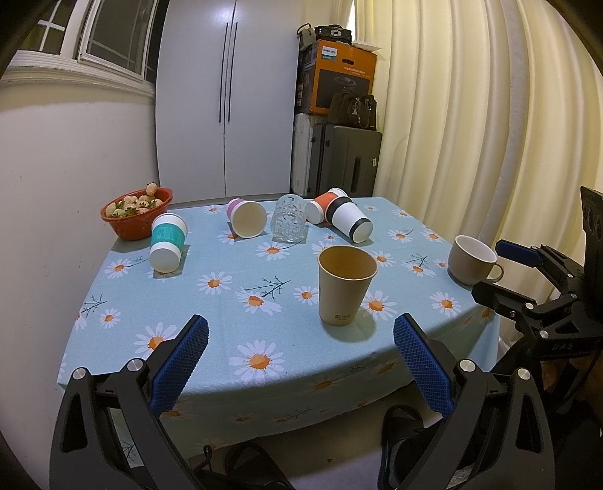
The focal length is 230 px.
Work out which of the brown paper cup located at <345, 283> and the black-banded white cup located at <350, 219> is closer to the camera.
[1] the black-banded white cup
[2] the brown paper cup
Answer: 2
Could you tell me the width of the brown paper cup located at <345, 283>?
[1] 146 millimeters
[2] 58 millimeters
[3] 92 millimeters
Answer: 2
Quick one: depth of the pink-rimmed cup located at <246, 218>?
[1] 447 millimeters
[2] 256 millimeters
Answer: 1
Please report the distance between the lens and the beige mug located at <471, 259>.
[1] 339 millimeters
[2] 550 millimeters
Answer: 1
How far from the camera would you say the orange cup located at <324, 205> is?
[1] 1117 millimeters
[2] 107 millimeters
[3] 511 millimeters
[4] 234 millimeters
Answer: 3
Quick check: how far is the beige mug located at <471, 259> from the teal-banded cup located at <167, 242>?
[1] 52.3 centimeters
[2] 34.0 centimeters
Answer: 1
